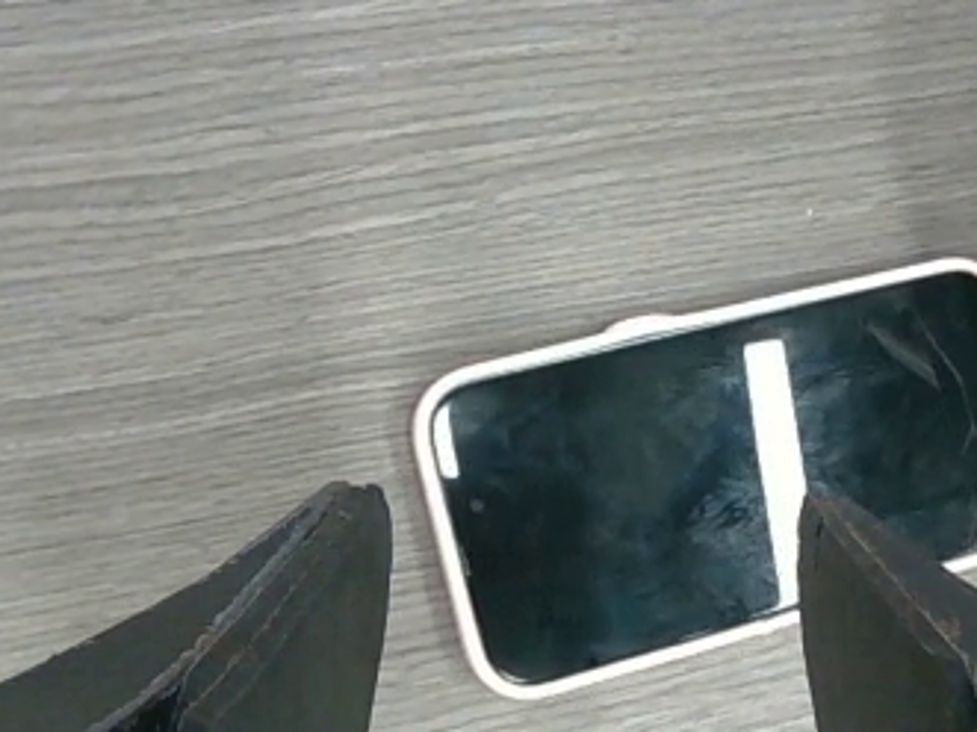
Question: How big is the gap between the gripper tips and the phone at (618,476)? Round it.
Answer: around 12cm

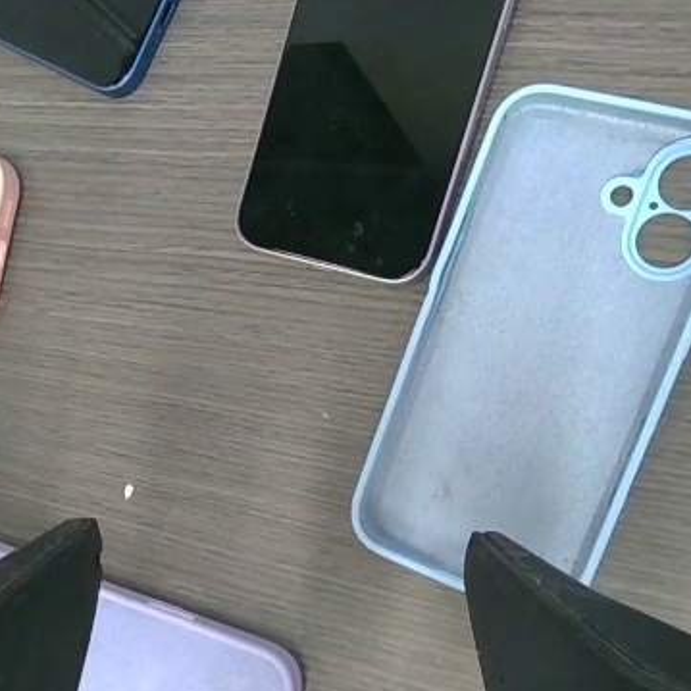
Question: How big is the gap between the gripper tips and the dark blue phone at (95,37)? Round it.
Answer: around 23cm

